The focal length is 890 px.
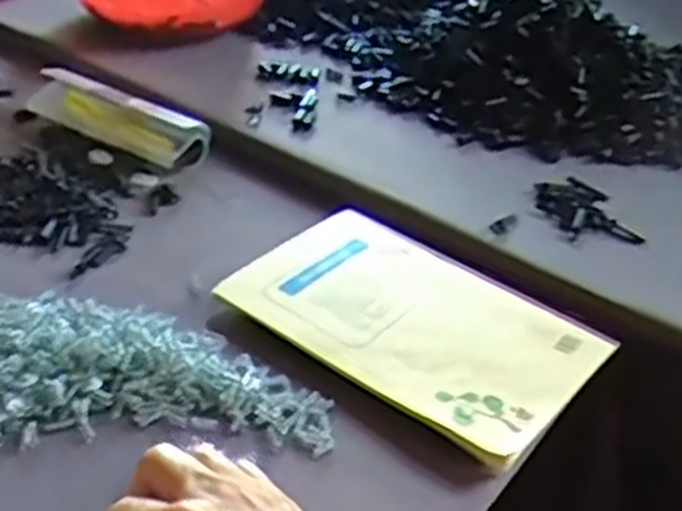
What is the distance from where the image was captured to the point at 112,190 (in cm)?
65.8

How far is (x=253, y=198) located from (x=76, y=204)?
0.437 ft

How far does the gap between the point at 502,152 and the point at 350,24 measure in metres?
0.28

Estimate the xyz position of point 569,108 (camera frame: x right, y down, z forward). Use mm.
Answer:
(199, -128, 785)

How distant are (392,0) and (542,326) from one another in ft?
1.76

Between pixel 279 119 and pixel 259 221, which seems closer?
pixel 259 221

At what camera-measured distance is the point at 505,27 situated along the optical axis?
2.691 feet

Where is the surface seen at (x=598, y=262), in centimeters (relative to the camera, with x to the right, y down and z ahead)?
(17.9, 0.5, 62.8)

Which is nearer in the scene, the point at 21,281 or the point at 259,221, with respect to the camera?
the point at 21,281

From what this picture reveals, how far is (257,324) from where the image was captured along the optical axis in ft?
1.74

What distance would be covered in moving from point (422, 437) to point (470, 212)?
23.7cm

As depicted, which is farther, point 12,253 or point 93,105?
point 93,105

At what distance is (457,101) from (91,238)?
343 millimetres

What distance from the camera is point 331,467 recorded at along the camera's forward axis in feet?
1.51

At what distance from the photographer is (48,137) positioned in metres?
0.70

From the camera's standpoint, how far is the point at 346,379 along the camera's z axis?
497 millimetres

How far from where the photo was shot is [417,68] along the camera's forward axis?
823 mm

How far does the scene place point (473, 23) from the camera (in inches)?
33.75

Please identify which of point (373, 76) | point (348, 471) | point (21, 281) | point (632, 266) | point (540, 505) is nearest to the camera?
point (348, 471)

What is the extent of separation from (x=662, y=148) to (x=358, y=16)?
14.21 inches

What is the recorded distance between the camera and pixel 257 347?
20.42 inches

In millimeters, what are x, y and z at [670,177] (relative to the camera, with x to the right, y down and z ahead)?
(266, -63, 731)

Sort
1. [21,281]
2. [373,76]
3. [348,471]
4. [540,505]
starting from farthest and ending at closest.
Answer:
[373,76], [540,505], [21,281], [348,471]
